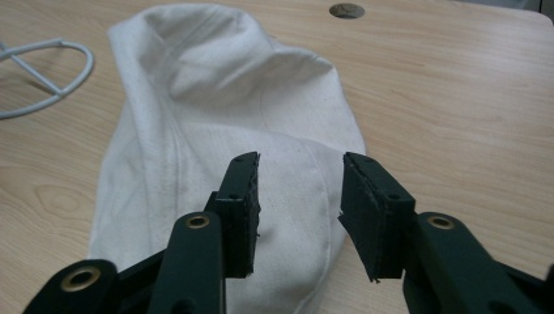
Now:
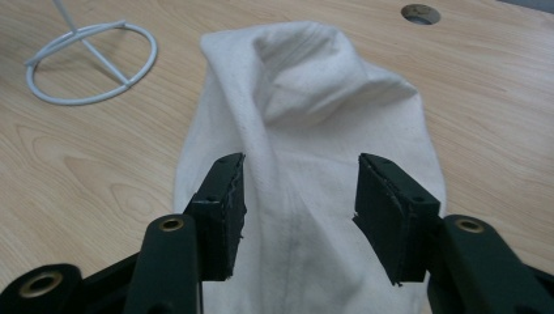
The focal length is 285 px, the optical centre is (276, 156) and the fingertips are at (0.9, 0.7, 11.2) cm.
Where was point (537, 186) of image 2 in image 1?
[455, 141]
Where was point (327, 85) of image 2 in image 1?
[232, 58]
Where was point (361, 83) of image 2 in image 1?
[267, 55]
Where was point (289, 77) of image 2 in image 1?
[194, 54]
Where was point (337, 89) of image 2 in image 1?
[244, 62]
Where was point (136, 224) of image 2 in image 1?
[60, 221]
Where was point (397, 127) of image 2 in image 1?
[317, 100]
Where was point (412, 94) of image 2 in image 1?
[328, 69]
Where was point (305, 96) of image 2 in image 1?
[211, 69]
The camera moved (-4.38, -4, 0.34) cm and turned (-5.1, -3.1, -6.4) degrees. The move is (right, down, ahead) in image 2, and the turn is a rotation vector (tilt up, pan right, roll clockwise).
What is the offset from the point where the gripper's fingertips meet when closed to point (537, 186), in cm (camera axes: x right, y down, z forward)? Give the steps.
Same point in image 1: (455, 141)
Lens distortion: small
Without the rotation = (455, 141) rotated by (5.1, 3.1, 6.4) degrees = (480, 136)
Parallax in x = 480 - 537 = -57 px
Pixels from centre = 480 - 276 = 204 px
Depth = (focal length * move right - pixels from centre * move ahead) / parallax = (285 * (-4.38) - 204 * 0.34) / (-57) = (-1248.3 - 69.36) / (-57) = -1317.66 / (-57) = 23.1 cm
Right of the camera ≈ 21.4 cm
Down from the camera ≈ 2.4 cm
From the fingertips = (right, down, depth) - fingertips = (21.4, 2.4, 23.1) - (0.9, 0.7, 11.2) = (20.5, 1.7, 11.9) cm
Between the fingers? no
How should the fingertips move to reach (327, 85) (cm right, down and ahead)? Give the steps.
Same point in image 1: (232, 58)
Lens distortion: small
Without the rotation = (232, 58) rotated by (5.1, 3.1, 6.4) degrees = (259, 26)
Parallax in x = 259 - 327 = -68 px
Pixels from centre = 259 - 276 = -17 px
Depth = (focal length * move right - pixels from centre * move ahead) / parallax = (285 * (-4.38) - (-17) * 0.34) / (-68) = (-1248.3 - (-5.78)) / (-68) = -1242.52 / (-68) = 18.3 cm
Right of the camera = (x - centre x) * depth / focal length = (327 - 276) * 18.3 / 285 = 3.3 cm
Down from the camera = (y - centre y) * depth / focal length = (85 - 156) * 18.3 / 285 = -4.6 cm
From the fingertips = (right, down, depth) - fingertips = (3.3, -4.6, 18.3) - (0.9, 0.7, 11.2) = (2.4, -5.3, 7.1) cm
Between the fingers? no
